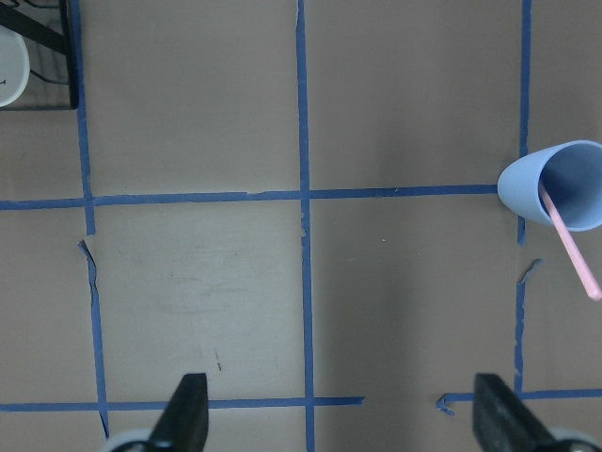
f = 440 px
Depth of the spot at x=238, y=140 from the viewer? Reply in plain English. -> 0.480 m.
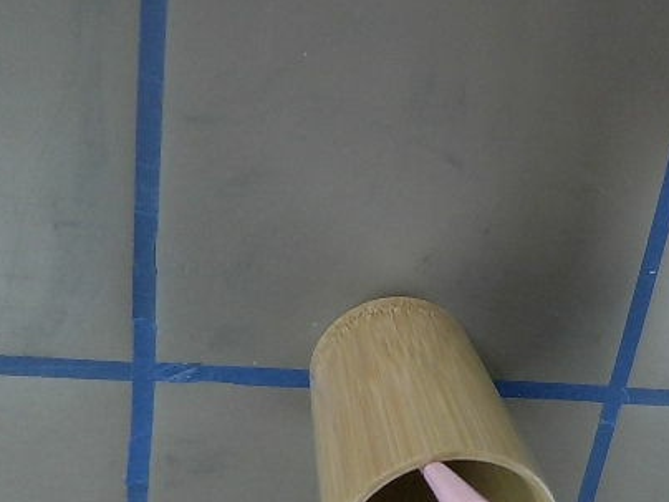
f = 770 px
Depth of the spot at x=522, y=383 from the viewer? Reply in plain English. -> 0.379 m.
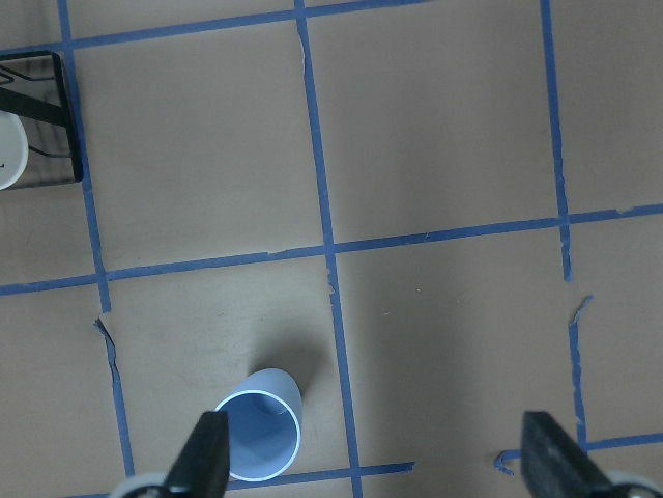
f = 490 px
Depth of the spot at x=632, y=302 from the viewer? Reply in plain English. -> 0.494 m.
